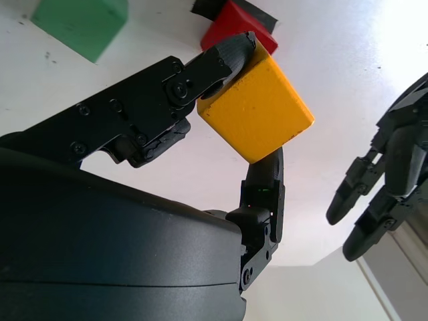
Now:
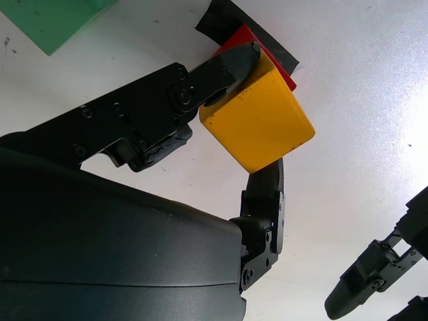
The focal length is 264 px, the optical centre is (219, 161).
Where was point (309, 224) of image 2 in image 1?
[307, 149]
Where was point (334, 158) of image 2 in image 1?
[318, 91]
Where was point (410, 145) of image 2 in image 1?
[379, 67]
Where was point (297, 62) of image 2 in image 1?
[276, 20]
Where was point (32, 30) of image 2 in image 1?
[81, 47]
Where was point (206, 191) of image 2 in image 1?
[220, 140]
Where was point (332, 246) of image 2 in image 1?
[330, 164]
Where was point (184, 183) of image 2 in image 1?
[202, 137]
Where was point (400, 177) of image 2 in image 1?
[376, 95]
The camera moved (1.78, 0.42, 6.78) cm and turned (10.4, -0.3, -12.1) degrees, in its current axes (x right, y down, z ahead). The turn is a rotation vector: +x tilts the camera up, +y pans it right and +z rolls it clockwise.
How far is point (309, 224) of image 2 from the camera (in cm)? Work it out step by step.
In image 1: (307, 149)
Lens distortion: small
With the camera's turn undone = (307, 149) rotated by (-10.4, 0.3, 12.1) degrees = (305, 216)
Disparity in y = 216 - 224 = -8 px, too small to triangulate
Depth by eye ≈ 35.8 cm
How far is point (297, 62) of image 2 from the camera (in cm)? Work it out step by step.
In image 1: (276, 20)
Lens distortion: small
With the camera's turn undone = (276, 20) rotated by (-10.4, 0.3, 12.1) degrees = (295, 90)
Disparity in y = 90 - 62 = 28 px
Pixels from centre = 90 - 161 = -71 px
Depth = (focal length * move down - pixels from centre * move ahead) / disparity = (264 * 0.42 - (-71) * 6.78) / 28 = (110.88 - (-481.38)) / 28 = 592.26 / 28 = 21.2 cm
